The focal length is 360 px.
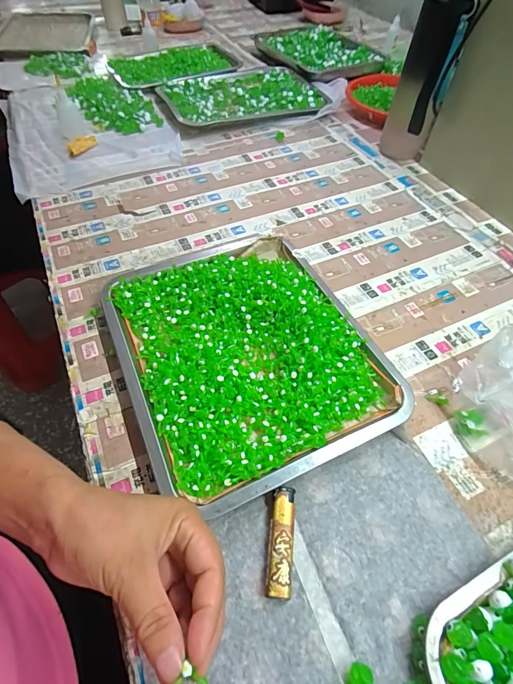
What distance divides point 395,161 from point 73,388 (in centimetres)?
68.8

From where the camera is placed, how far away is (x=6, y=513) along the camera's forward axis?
23.9 centimetres

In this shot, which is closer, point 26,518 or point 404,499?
point 26,518

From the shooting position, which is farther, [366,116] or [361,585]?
[366,116]

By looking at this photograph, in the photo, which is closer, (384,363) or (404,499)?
(404,499)

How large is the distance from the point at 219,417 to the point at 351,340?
16.7 cm

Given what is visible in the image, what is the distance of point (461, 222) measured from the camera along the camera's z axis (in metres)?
0.572

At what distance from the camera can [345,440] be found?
1.090ft

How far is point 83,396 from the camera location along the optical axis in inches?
14.85

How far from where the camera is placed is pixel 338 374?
375 millimetres

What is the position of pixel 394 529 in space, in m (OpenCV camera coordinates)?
(0.119, 0.162, 0.309)

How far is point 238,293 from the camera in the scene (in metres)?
0.436

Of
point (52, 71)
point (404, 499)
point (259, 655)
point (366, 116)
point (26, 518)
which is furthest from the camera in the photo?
point (52, 71)

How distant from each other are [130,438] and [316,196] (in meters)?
0.486

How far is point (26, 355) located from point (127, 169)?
74.0cm

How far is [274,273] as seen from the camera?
45.2cm

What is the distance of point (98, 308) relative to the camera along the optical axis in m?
0.447

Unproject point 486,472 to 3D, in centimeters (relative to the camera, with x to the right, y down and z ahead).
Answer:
(21.9, 12.4, 34.2)

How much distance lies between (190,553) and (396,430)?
230 millimetres

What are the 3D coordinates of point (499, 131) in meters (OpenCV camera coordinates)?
(0.424, -0.368, 0.628)

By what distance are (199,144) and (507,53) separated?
524 mm

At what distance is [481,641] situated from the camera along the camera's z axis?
250 millimetres

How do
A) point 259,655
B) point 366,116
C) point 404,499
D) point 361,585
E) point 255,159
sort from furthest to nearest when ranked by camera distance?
1. point 366,116
2. point 255,159
3. point 404,499
4. point 361,585
5. point 259,655
